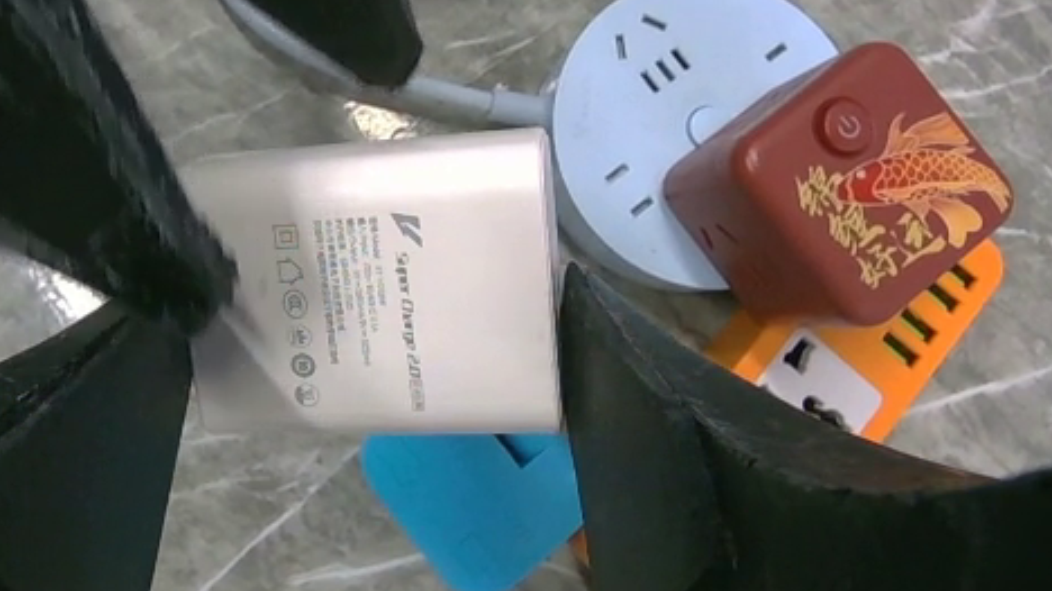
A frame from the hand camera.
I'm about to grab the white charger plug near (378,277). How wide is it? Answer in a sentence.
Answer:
The width of the white charger plug near (378,277) is 49 millimetres.
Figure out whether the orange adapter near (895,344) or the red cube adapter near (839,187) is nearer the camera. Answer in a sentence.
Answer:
For the red cube adapter near (839,187) versus the orange adapter near (895,344), closer to the camera is the red cube adapter.
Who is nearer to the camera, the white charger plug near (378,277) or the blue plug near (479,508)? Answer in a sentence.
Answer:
In the depth comparison of the white charger plug near (378,277) and the blue plug near (479,508), the closer one is the white charger plug.
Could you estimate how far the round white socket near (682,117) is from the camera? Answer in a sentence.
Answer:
From the viewpoint of this photo, the round white socket near (682,117) is 276 millimetres away.
